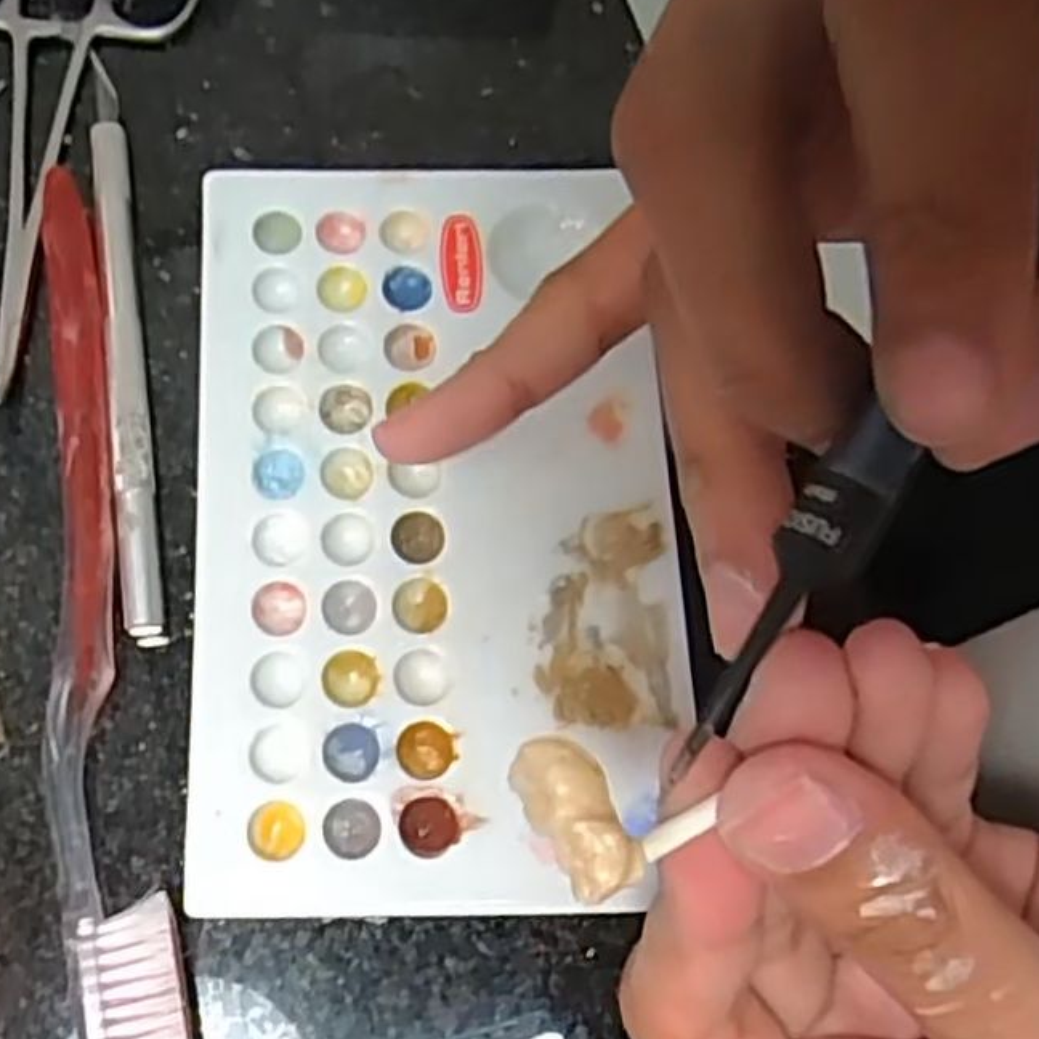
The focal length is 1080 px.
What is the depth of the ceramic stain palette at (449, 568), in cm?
21.6
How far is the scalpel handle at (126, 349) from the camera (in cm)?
22.8
